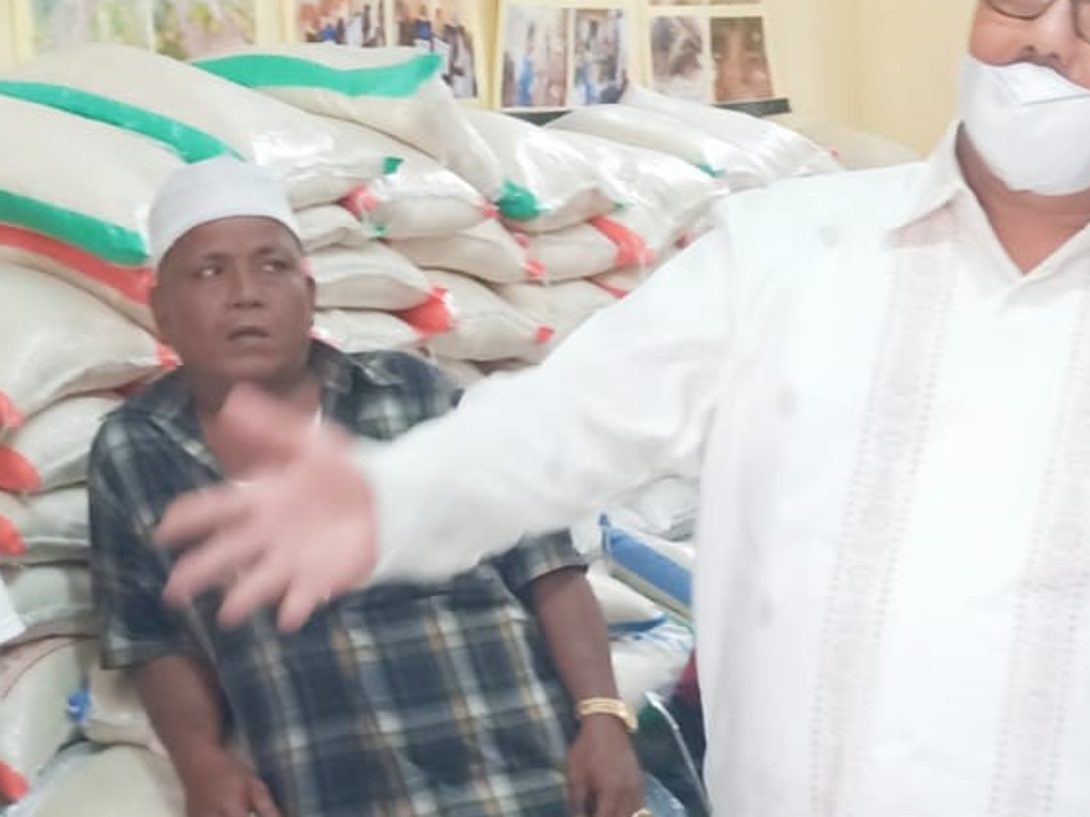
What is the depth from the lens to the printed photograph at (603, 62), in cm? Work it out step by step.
Opposite edges: (599, 8), (599, 103)
True size across the view ~ 17.9 cm
Apparent size = 103 - 8 = 95 px
Focal length ~ 2610 px
Depth = focal length * true size / apparent size = 2610 * 17.9 / 95 = 491.8 cm
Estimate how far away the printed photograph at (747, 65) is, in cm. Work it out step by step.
Opposite edges: (743, 15), (743, 103)
True size across the view ~ 18.9 cm
Apparent size = 103 - 15 = 88 px
Depth = focal length * true size / apparent size = 2610 * 18.9 / 88 = 560.6 cm
